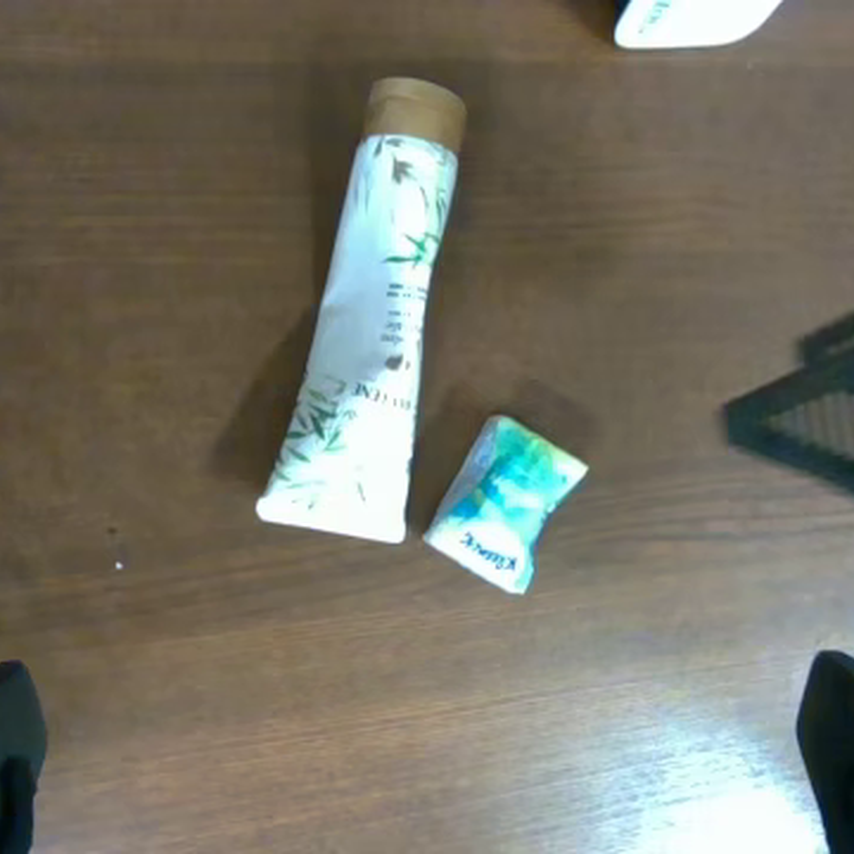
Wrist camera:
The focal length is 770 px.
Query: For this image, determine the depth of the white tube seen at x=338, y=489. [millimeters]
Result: 354 millimeters
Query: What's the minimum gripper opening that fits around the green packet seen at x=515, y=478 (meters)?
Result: 0.046 meters
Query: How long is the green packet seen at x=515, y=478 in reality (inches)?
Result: 2.8 inches
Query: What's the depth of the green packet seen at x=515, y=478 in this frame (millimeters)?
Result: 364 millimeters
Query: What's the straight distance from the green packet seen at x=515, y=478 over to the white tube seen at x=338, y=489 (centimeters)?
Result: 8.3 centimeters
